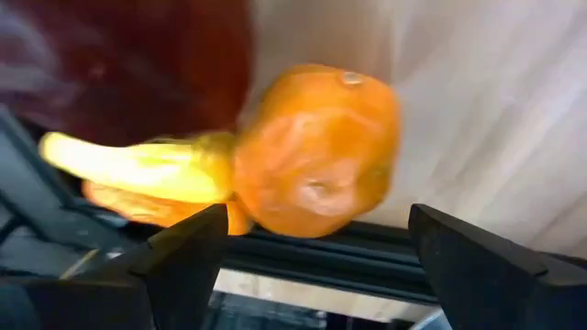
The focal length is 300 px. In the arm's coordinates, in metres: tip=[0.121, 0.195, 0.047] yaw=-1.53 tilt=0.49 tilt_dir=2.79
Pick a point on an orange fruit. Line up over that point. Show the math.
Orange fruit: at (316, 151)
Spot straight below the gripper: (324, 206)
Offset right in the image ~ -0.005 m
Offset up in the image ~ 0.020 m
Image right, in the arm's axes = (cos(yaw), sin(yaw)) = (cos(-1.53), sin(-1.53)) = (0.041, -0.999)
Image up, in the arm's axes = (-sin(yaw), cos(yaw)) = (0.999, 0.041)
Move = offset right * image right + offset up * image up = -0.005 * (0.041, -0.999) + 0.020 * (0.999, 0.041) = (0.020, 0.006) m
Target = tip + move = (0.121, 0.195) + (0.020, 0.006) = (0.141, 0.201) m
Distance to move = sqrt(0.020**2 + 0.006**2) = 0.021 m
Lined up before the move (within 0.02 m)? 0.021 >= 0.02, so no
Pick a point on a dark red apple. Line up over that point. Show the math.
Dark red apple: at (138, 55)
Spot straight below the gripper: (324, 206)
Offset right in the image ~ -0.049 m
Offset up in the image ~ 0.059 m
Image right, in the arm's axes = (cos(yaw), sin(yaw)) = (cos(-1.53), sin(-1.53)) = (0.041, -0.999)
Image up, in the arm's axes = (-sin(yaw), cos(yaw)) = (0.999, 0.041)
Move = offset right * image right + offset up * image up = -0.049 * (0.041, -0.999) + 0.059 * (0.999, 0.041) = (0.057, 0.051) m
Target = tip + move = (0.121, 0.195) + (0.057, 0.051) = (0.178, 0.246) m
Distance to move = sqrt(0.057**2 + 0.051**2) = 0.076 m
Lined up before the move (within 0.02 m)? 0.076 >= 0.02, so no
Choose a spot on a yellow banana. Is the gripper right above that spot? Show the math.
Yellow banana: at (138, 165)
Spot straight below the gripper: (324, 206)
Offset right in the image ~ -0.095 m
Offset up in the image ~ -0.013 m, ignoring height (the point only appears above the landing spot because of the viewpoint)
Image right, in the arm's axes = (cos(yaw), sin(yaw)) = (cos(-1.53), sin(-1.53)) = (0.041, -0.999)
Image up, in the arm's axes = (-sin(yaw), cos(yaw)) = (0.999, 0.041)
Move = offset right * image right + offset up * image up = -0.095 * (0.041, -0.999) + (-0.013) * (0.999, 0.041) = (-0.017, 0.094) m
Target = tip + move = (0.121, 0.195) + (-0.017, 0.094) = (0.104, 0.289) m
Distance to move = sqrt((-0.017)**2 + 0.094**2) = 0.096 m
Lined up (within 0.02 m)? 0.096 >= 0.02, so no
